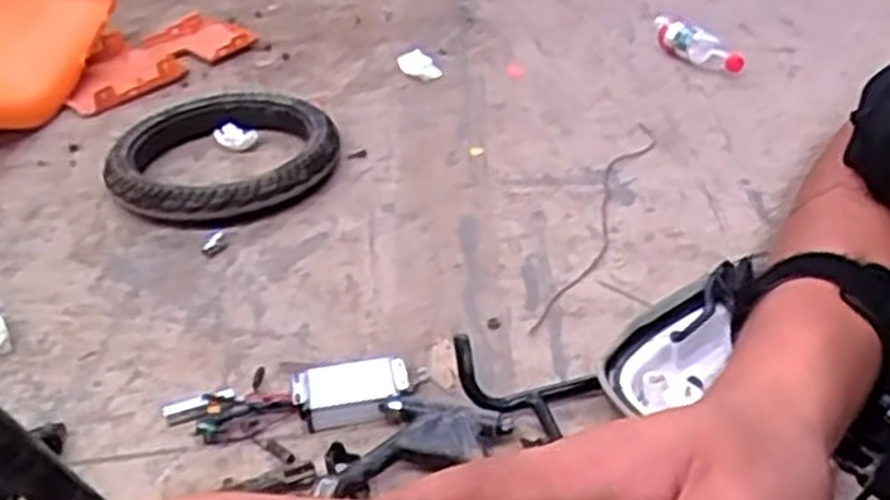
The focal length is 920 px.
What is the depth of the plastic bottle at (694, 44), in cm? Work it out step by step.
Opposite edges: (653, 24), (745, 63)
Physical size ~ 19.8 cm
Size in pixels = sqrt((745 - 653)**2 + (63 - 24)**2) = 100 px
Depth = focal length * physical size / size in pixels = 920 * 19.8 / 100 = 182.2 cm
